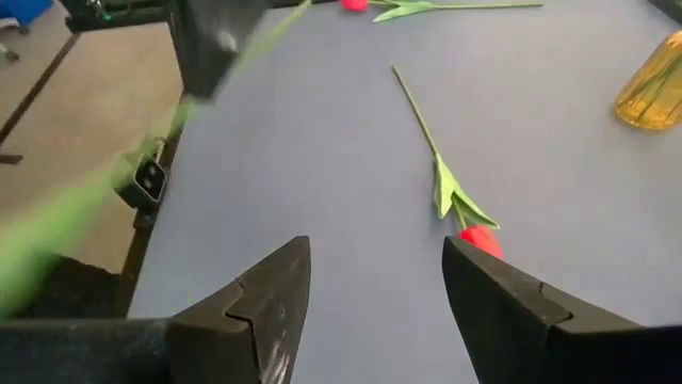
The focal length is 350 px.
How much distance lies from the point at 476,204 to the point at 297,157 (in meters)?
0.207

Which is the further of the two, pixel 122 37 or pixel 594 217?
pixel 122 37

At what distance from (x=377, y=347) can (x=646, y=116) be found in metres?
0.390

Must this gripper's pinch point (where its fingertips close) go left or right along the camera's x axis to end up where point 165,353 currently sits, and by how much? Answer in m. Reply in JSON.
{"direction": "left", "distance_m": 0.029}

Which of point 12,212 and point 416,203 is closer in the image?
point 416,203

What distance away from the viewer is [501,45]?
1.674ft

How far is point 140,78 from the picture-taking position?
80.15 inches

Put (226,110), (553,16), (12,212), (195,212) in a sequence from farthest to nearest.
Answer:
1. (12,212)
2. (553,16)
3. (226,110)
4. (195,212)

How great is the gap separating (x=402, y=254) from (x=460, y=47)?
357 millimetres

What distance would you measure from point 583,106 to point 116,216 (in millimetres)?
569

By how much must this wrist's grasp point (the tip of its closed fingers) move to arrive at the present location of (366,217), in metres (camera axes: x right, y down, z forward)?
(0.010, 0.005, 0.245)

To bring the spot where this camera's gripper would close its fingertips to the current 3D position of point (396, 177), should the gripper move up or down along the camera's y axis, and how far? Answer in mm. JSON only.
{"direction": "up", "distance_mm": 37}

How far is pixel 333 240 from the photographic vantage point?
34.2cm

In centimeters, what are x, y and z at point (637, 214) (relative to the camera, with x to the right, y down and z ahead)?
(28.0, 2.0, 32.7)

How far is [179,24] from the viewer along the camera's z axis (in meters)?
0.206

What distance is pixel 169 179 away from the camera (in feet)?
1.342

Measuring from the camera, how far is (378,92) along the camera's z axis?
469mm

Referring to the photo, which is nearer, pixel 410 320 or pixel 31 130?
pixel 410 320

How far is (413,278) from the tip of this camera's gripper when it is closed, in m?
0.216

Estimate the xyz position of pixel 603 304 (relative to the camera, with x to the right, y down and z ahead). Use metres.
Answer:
(0.214, 0.092, 0.283)

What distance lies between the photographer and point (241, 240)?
351 mm

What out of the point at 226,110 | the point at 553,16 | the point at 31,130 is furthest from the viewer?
the point at 31,130

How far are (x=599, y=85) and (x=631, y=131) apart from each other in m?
0.085

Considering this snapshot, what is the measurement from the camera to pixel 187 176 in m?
0.410

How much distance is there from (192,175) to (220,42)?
248mm

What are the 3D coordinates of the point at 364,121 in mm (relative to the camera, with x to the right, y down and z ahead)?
(24, -93, 439)

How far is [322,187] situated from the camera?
382 mm
